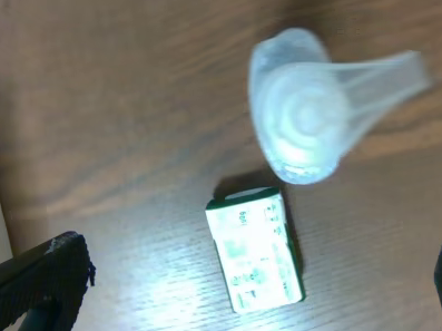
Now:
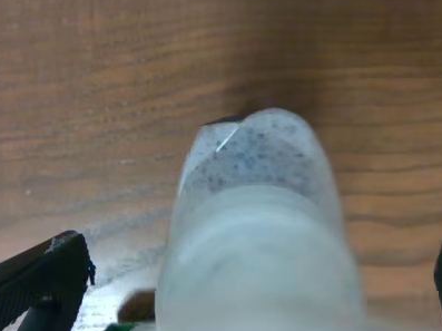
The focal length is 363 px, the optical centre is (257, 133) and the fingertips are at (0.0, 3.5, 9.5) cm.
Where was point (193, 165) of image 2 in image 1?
[255, 67]
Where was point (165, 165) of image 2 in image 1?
[225, 91]
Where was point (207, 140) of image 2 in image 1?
[258, 51]
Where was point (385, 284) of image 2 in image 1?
[387, 146]
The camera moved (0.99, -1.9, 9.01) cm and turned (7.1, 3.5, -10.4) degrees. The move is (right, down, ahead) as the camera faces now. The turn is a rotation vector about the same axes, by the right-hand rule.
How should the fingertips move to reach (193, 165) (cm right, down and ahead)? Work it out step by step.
In image 1: (255, 67)
Lens distortion: small
Without the rotation = (255, 67) rotated by (-7.1, -3.5, 10.4) degrees = (241, 111)
Parallax in y = 111 − 165 = -54 px
Pixels from centre = 111 − 133 = -22 px
Depth = (focal length × move down − pixels from centre × move ahead) / parallax = (363 × (-1.9) − (-22) × 9.01) / (-54) = (-689.7 − (-198.22)) / (-54) = -491.48 / (-54) = 9.1 cm
Right of the camera = (x − centre x) × depth / focal length = (193 − 257) × 9.1 / 363 = -1.6 cm
Down from the camera = (y − centre y) × depth / focal length = (165 − 133) × 9.1 / 363 = 0.8 cm
From the fingertips = (right, down, depth) − fingertips = (-1.6, 0.8, 9.1) − (0.0, 3.5, 9.5) = (-1.6, -2.7, -0.4) cm
Is that point where the fingertips would close? no
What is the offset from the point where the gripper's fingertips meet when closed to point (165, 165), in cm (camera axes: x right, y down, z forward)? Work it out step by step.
In image 1: (225, 91)
Lens distortion: small
Without the rotation = (225, 91) rotated by (-7.1, -3.5, 10.4) degrees = (207, 129)
Parallax in x = 207 − 165 = 42 px
Pixels from centre = 207 − 257 = -50 px
Depth = (focal length × move right − pixels from centre × move ahead) / parallax = (363 × 0.99 − (-50) × 9.01) / 42 = (359.37 − (-450.5)) / 42 = 809.87 / 42 = 19.3 cm
Right of the camera = (x − centre x) × depth / focal length = (165 − 257) × 19.3 / 363 = -4.9 cm
Down from the camera = (y − centre y) × depth / focal length = (165 − 133) × 19.3 / 363 = 1.7 cm
From the fingertips = (right, down, depth) − fingertips = (-4.9, 1.7, 19.3) − (0.0, 3.5, 9.5) = (-4.9, -1.8, 9.8) cm
Is that point where the fingertips would close? no
